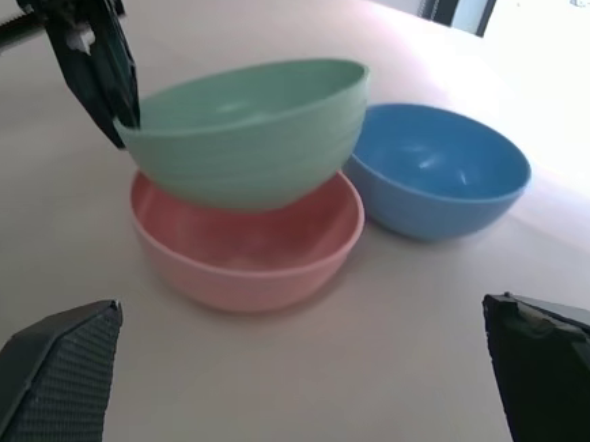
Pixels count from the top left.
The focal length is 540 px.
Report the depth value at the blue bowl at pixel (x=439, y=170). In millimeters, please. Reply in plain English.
The blue bowl at pixel (x=439, y=170) is at a depth of 412 mm.

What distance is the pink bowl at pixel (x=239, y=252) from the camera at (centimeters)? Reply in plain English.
From where the picture was taken, the pink bowl at pixel (x=239, y=252) is about 32.2 cm away.

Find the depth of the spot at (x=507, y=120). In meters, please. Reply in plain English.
The spot at (x=507, y=120) sits 0.544 m from the camera.

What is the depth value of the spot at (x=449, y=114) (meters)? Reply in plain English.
The spot at (x=449, y=114) lies at roughly 0.409 m from the camera.

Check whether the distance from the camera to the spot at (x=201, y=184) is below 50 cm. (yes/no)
yes

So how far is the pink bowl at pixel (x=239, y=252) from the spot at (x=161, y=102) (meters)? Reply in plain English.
The segment joining the pink bowl at pixel (x=239, y=252) and the spot at (x=161, y=102) has a length of 0.100 m.

